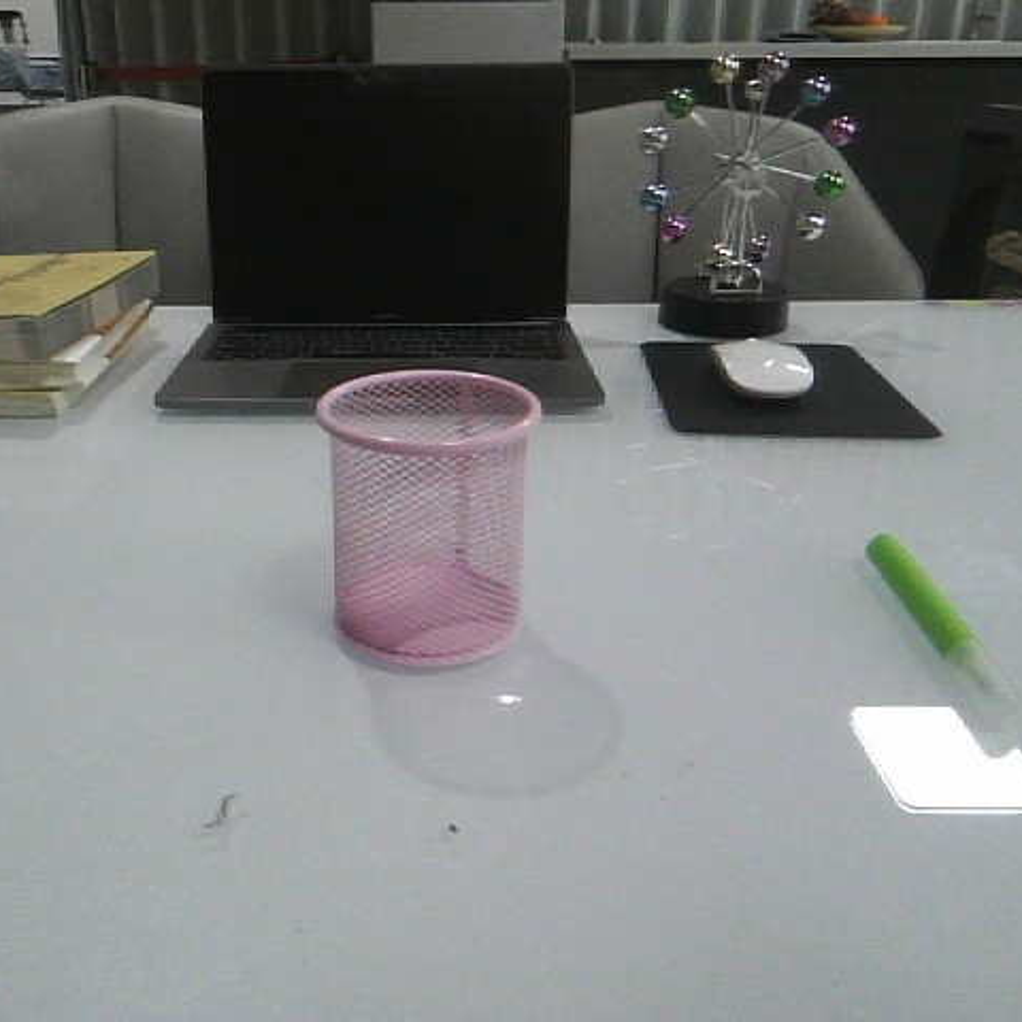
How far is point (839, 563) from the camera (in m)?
0.508
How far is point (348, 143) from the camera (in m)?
0.855
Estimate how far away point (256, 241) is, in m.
0.874
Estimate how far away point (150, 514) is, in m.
0.562
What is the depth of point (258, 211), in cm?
87.0
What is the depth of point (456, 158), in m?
0.855
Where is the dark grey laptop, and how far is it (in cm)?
(365, 218), 86.8 cm
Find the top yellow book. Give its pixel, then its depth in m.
(39, 307), 0.719 m
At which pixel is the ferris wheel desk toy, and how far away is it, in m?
(742, 150), 0.852 m
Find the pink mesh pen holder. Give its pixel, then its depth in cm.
(431, 467), 38.5 cm
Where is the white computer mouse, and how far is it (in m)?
(752, 369), 0.705 m
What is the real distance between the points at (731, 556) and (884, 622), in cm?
7.9
